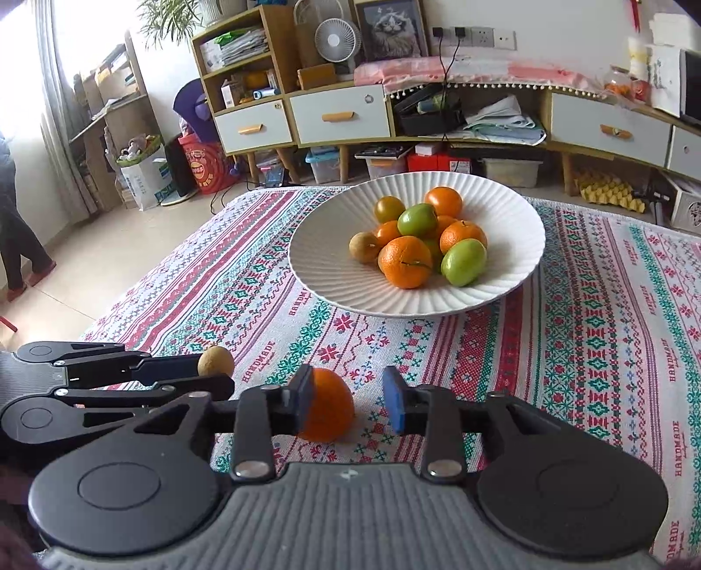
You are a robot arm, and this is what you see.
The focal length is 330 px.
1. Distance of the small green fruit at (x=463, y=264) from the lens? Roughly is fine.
20 cm
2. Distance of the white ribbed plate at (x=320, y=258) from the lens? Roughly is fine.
27 cm
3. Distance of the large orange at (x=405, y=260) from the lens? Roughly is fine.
22 cm
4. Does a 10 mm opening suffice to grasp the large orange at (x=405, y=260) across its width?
No
